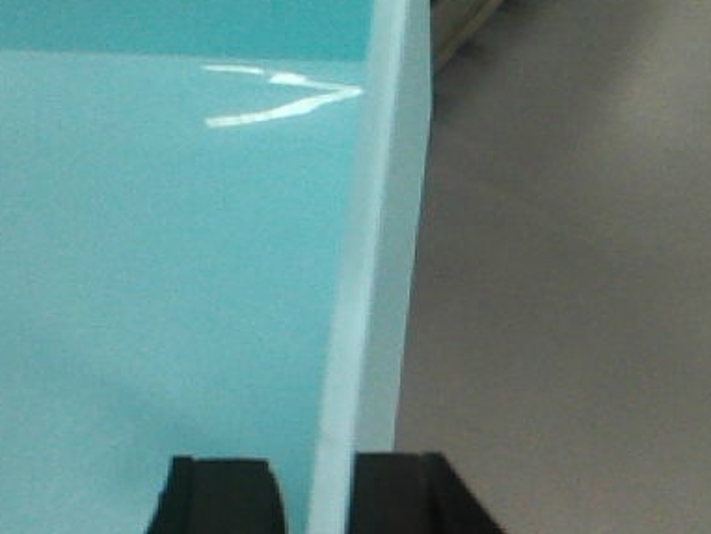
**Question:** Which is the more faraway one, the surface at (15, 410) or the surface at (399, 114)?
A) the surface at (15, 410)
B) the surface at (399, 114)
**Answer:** A)

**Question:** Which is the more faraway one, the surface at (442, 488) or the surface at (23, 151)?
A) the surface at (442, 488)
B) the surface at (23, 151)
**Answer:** B)

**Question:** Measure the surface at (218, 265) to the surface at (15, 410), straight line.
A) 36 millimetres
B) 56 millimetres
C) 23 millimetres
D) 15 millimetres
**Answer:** B)

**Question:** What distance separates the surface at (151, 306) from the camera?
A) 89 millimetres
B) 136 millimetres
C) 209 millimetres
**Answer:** C)

